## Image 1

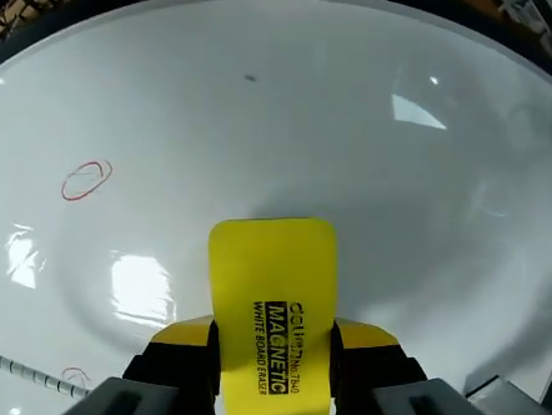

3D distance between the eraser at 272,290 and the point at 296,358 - 2.9cm
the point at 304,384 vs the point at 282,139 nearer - the point at 304,384
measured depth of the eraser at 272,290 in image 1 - 9.1cm
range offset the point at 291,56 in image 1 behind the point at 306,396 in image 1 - 6.0cm
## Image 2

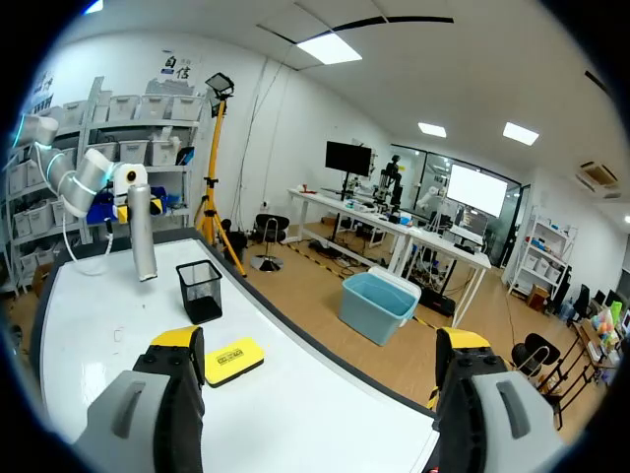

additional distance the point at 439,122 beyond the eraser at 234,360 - 292.7cm
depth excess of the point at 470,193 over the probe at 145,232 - 130.6cm
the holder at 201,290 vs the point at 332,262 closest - the holder at 201,290
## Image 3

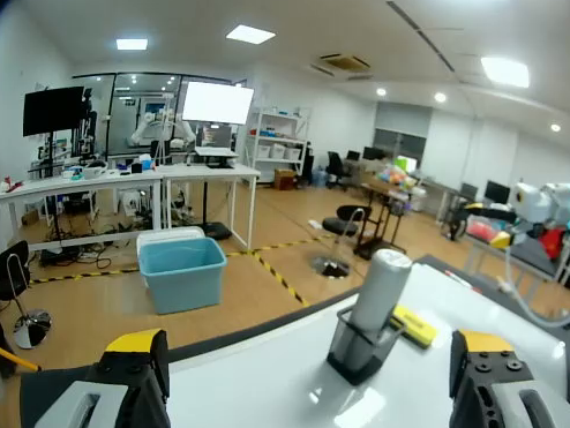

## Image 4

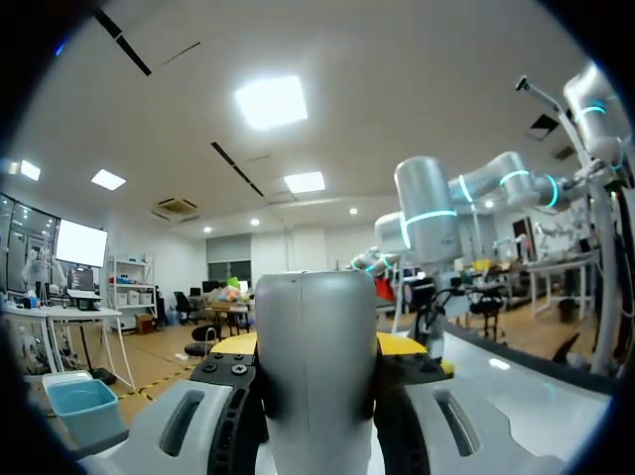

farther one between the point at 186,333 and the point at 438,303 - the point at 186,333
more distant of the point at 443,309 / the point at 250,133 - the point at 250,133
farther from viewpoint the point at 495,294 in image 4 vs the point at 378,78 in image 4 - the point at 495,294 in image 4
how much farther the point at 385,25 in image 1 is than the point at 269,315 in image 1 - 5.9cm
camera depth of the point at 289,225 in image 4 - 528.3cm
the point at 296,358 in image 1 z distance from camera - 8.9cm
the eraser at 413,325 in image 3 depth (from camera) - 37.3cm
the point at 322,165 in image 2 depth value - 364.5cm
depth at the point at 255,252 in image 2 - 244.2cm
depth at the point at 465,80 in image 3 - 251.6cm
